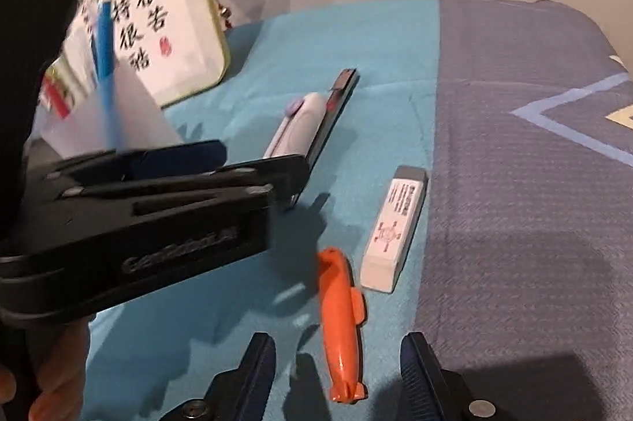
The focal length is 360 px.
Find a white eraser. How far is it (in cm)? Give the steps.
Pixel: (385, 255)
Endpoints: (376, 222), (412, 234)
Span in pixels = √((412 − 376)² + (234 − 222)²) = 38 px
Real span ≈ 1.7 cm
Distance from the camera = focal length × real span / span in pixels = 360 × 1.7 / 38 = 16.1 cm
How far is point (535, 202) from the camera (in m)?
0.15
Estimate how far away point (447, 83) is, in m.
0.21
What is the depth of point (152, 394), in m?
0.15
